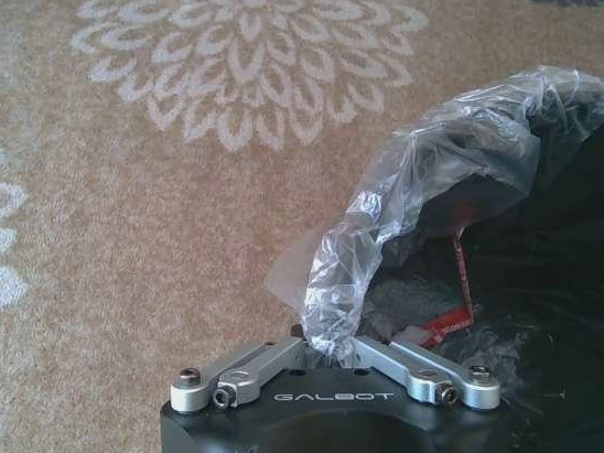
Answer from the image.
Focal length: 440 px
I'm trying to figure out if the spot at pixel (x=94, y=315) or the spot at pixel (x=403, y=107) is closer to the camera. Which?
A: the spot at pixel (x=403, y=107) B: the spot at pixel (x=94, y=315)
B
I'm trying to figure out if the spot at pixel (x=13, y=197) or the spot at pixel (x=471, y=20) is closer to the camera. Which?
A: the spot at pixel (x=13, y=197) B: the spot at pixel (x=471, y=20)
A
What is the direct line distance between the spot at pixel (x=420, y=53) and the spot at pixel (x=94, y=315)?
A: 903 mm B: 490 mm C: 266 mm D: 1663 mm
B
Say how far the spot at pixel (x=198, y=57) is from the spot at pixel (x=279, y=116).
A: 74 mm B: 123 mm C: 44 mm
B
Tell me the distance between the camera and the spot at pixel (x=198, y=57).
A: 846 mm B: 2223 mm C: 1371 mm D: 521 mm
D
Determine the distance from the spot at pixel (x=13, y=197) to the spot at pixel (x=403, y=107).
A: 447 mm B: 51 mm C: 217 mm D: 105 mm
A
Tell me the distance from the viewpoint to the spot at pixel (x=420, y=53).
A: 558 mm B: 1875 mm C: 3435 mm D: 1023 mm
A
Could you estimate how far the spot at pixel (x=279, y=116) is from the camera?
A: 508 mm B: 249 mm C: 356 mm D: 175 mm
A
